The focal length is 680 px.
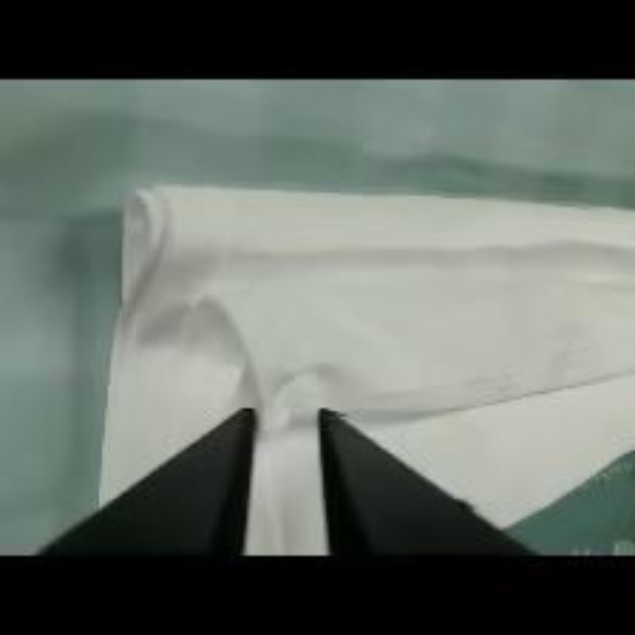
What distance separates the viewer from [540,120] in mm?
292

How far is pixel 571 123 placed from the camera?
12.13 inches

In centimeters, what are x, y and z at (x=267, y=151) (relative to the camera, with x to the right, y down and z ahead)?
(-0.8, -5.3, 20.4)

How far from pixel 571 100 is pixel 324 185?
0.150 meters

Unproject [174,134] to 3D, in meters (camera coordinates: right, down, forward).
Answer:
(-0.033, -0.052, 0.184)

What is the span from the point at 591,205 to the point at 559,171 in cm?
3.7

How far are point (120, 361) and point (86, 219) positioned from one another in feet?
0.134

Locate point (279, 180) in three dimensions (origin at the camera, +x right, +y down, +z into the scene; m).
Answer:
(-0.005, -0.046, 0.210)

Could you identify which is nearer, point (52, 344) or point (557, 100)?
point (52, 344)

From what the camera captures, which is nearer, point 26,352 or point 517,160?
point 26,352

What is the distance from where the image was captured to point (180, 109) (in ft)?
0.601

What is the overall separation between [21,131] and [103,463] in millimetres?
92

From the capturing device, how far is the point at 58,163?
6.52 inches

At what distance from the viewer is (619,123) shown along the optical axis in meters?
0.335

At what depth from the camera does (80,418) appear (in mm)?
184

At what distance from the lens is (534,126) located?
0.951ft

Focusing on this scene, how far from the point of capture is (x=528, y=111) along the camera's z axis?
0.936 ft

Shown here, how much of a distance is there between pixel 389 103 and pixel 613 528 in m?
0.379

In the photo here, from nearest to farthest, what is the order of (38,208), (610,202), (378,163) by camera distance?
(38,208) → (378,163) → (610,202)

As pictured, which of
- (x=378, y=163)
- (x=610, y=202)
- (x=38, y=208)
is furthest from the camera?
(x=610, y=202)

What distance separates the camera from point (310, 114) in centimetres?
21.2

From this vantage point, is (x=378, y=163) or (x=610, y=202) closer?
(x=378, y=163)

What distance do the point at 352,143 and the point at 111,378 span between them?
0.109m
